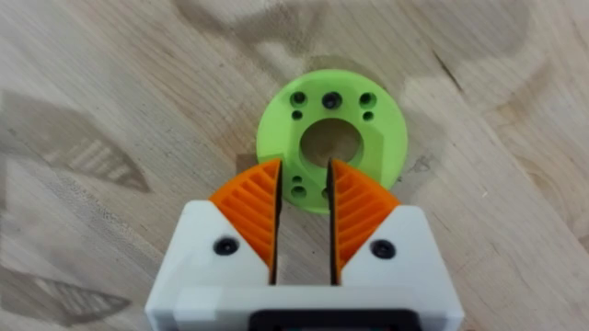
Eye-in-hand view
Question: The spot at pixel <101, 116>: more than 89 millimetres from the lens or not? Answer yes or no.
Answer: yes

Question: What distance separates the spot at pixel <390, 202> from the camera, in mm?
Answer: ~143 millimetres

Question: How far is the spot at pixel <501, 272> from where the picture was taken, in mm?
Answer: ~249 millimetres

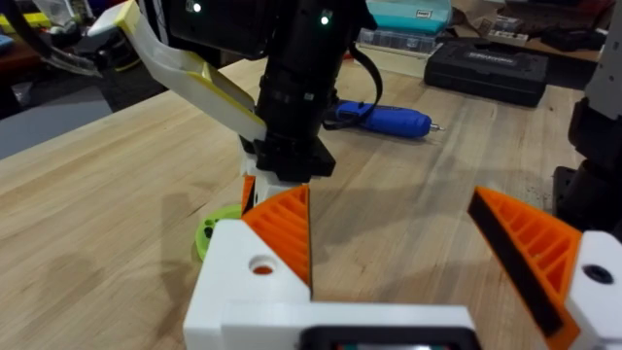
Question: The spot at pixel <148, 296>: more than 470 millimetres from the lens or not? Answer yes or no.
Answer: no

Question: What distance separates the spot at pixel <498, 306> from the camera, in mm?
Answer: ~331 millimetres

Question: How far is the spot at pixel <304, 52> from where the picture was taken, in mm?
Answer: ~251 millimetres

